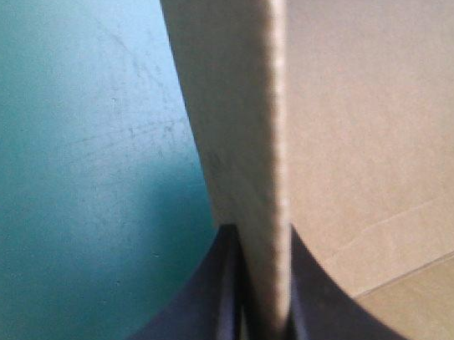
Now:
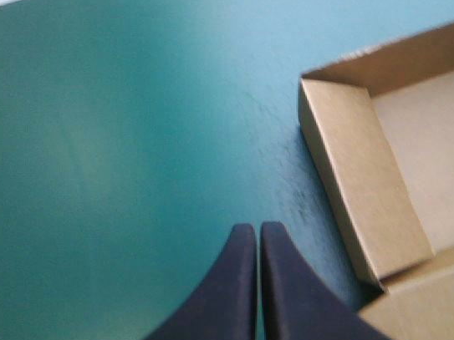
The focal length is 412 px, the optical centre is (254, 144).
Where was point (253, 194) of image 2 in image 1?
[113, 189]
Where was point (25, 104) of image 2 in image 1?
out of view
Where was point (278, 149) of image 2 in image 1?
[157, 128]
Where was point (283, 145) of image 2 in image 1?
[165, 124]
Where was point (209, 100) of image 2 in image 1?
[53, 37]
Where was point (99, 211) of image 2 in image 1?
out of view
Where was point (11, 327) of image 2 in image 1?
out of view
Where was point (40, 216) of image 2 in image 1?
out of view
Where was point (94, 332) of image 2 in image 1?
out of view
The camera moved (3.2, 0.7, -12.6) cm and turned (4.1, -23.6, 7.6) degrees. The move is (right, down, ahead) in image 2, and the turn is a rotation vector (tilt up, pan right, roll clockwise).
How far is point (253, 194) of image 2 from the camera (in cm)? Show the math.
Match in image 1: (113, 189)
Lens distortion: small
Corrected for the turn = (113, 189) rotated by (-4.1, 23.6, -7.6) degrees = (296, 223)
Shift in x = 296 - 253 = 43 px
Pixels from centre = 296 - 254 = 42 px
Depth = (focal length * move right - pixels from centre * move ahead) / shift = (412 * 3.2 - 42 * (-12.6)) / 43 = (1318.4 - (-529.2)) / 43 = 1847.6 / 43 = 43.0 cm
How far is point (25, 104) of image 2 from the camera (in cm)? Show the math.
Match in image 1: out of view, so can't triangulate
Estimated depth: about 50.3 cm
